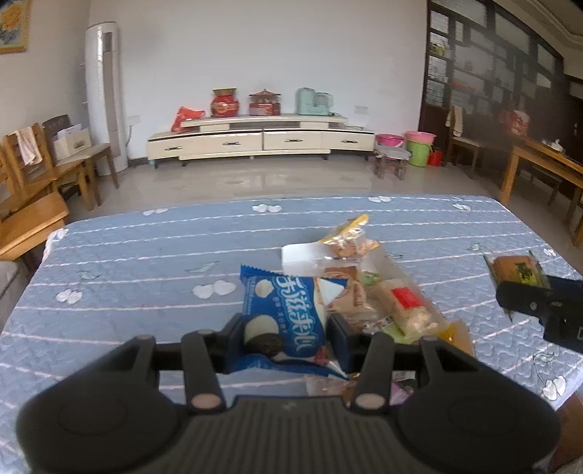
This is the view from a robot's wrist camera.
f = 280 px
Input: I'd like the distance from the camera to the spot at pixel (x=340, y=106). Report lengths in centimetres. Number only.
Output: 263.9
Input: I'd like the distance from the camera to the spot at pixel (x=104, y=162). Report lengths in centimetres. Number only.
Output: 212.6
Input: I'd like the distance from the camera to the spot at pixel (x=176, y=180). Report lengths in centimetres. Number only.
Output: 223.3
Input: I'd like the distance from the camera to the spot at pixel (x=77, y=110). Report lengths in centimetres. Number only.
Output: 190.2
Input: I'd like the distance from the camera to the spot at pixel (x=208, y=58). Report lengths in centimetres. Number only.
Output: 222.4
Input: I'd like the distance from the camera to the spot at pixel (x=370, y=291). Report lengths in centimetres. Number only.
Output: 34.0
